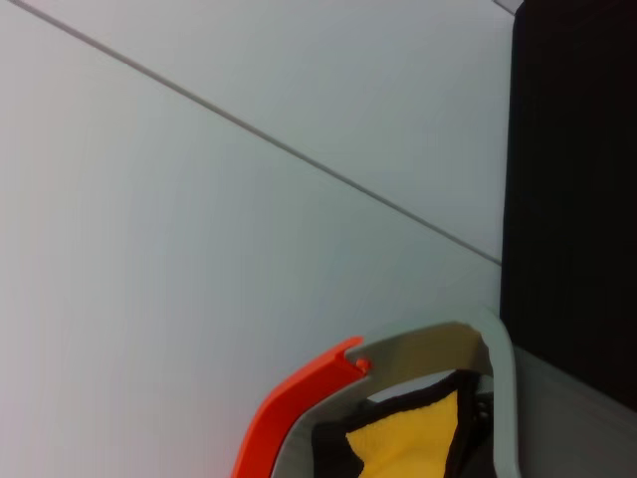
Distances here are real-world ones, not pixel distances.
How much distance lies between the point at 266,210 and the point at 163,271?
0.096 metres

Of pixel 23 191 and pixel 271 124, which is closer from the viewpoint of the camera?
pixel 23 191

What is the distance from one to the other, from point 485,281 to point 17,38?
0.421 meters

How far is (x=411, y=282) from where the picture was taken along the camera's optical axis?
50.4 centimetres

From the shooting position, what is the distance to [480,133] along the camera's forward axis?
0.619 metres

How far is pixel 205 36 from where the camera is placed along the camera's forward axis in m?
0.513

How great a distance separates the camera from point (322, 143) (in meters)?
0.521

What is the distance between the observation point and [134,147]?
0.446 m

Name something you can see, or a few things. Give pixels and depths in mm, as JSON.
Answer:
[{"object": "tablecloth", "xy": [577, 199], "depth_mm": 517}, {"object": "towel", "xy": [403, 438], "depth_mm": 309}]

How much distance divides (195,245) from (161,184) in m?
0.052

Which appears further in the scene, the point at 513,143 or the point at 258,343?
the point at 513,143

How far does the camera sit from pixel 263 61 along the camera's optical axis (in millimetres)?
530

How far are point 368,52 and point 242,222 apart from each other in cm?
24.3

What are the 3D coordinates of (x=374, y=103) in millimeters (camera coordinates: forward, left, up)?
(569, -59, 130)

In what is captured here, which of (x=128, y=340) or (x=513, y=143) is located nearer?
(x=128, y=340)

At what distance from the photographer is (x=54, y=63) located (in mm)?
447

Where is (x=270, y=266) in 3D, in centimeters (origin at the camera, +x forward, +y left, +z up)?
(45.4, 3.1, -1.8)

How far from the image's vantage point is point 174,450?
1.249 feet
